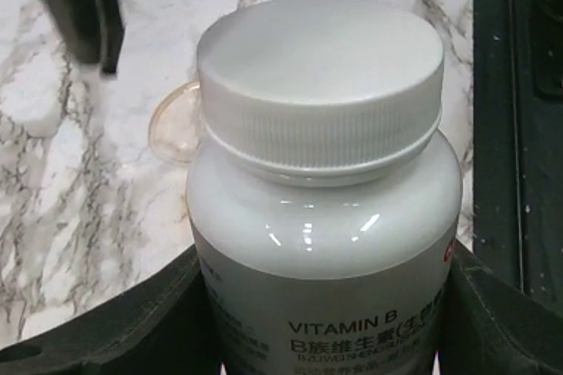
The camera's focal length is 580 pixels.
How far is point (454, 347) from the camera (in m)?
0.110
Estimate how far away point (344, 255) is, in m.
0.086
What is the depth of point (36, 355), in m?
0.074
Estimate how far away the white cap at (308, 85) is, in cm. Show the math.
Physical span ~ 3.5 cm
Opposite edges: (202, 85), (441, 85)
Span in the image = 441 - 202 = 239 px
Depth = focal length * physical span / span in the image = 580 * 3.5 / 239 = 8.5 cm
